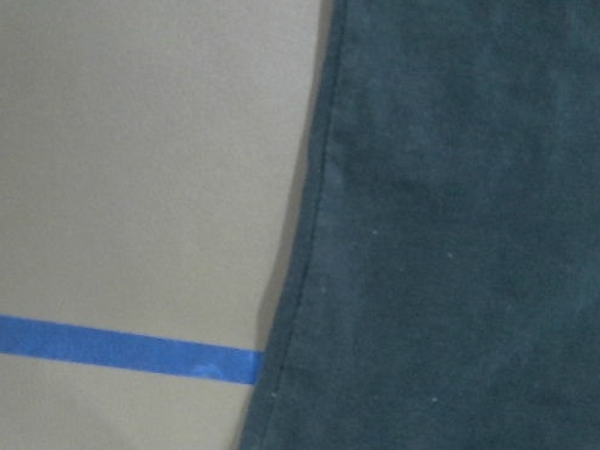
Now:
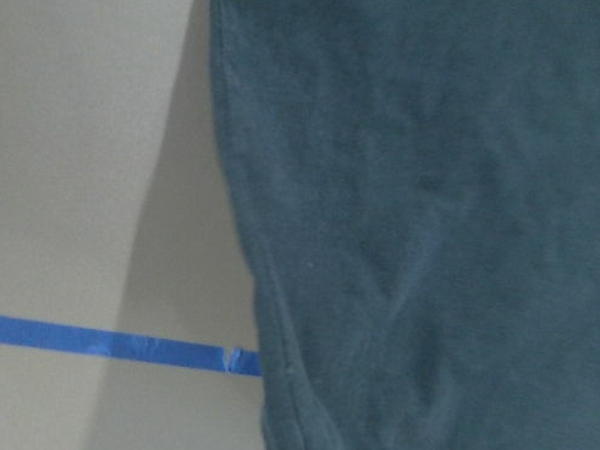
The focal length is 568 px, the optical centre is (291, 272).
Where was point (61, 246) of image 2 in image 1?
[157, 233]
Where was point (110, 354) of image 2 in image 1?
[219, 375]
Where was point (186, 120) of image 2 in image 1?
[318, 60]
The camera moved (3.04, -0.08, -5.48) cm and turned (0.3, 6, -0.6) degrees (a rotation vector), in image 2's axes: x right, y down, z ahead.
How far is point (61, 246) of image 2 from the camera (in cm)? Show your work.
In image 1: (157, 233)
Lens distortion: small
With the camera's turn undone = (157, 233) rotated by (-0.3, -6, 0.6) degrees = (93, 233)
Shift in x = 93 − 61 = 32 px
Pixels from centre = 93 − 291 = -198 px
Depth = (focal length × move right − pixels from centre × move ahead) ÷ shift = (568 × 3.04 − (-198) × (-5.48)) ÷ 32 = (1726.72 − 1085.04) ÷ 32 = 641.68 ÷ 32 = 20.1 cm
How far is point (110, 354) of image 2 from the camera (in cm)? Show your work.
In image 1: (219, 375)
Lens distortion: small
With the camera's turn undone = (219, 375) rotated by (-0.3, -6, 0.6) degrees = (156, 379)
Shift in x = 156 − 110 = 46 px
Pixels from centre = 156 − 291 = -135 px
Depth = (focal length × move right − pixels from centre × move ahead) ÷ shift = (568 × 3.04 − (-135) × (-5.48)) ÷ 46 = (1726.72 − 739.8) ÷ 46 = 986.92 ÷ 46 = 21.5 cm
